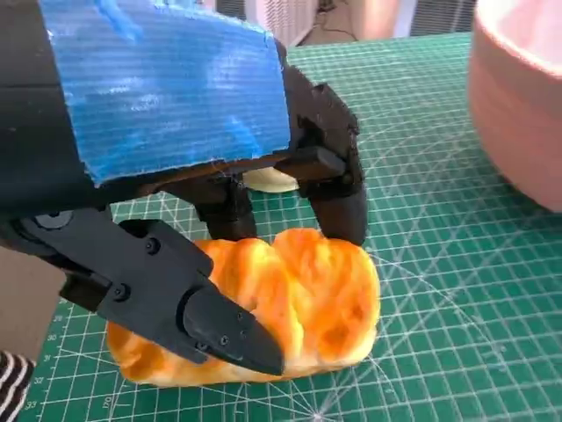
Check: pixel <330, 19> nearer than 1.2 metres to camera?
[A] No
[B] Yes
A

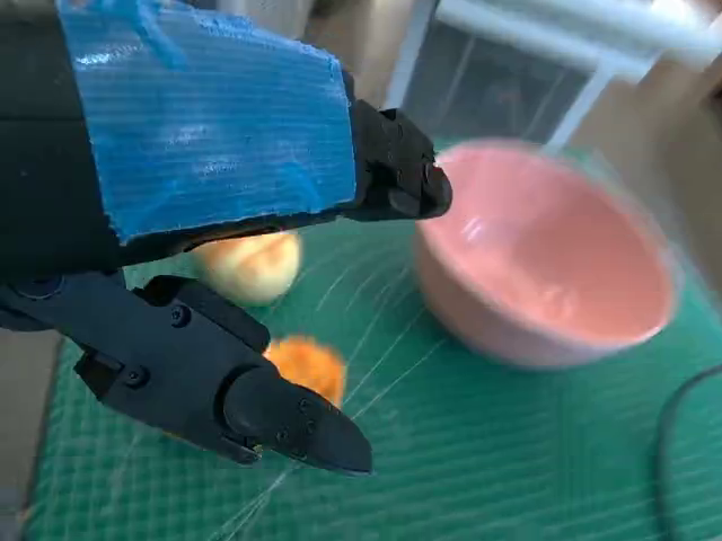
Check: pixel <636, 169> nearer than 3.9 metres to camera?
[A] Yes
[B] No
A

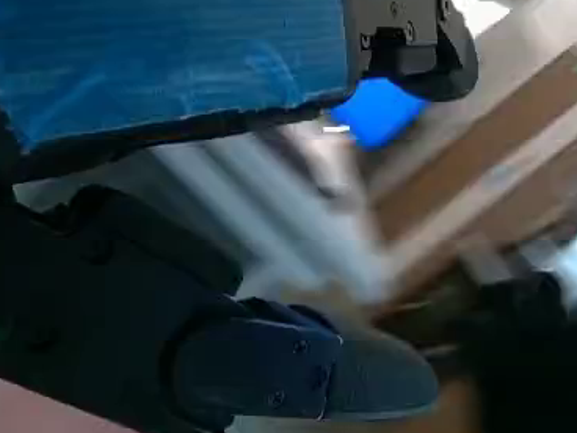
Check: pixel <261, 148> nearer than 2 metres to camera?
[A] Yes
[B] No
A

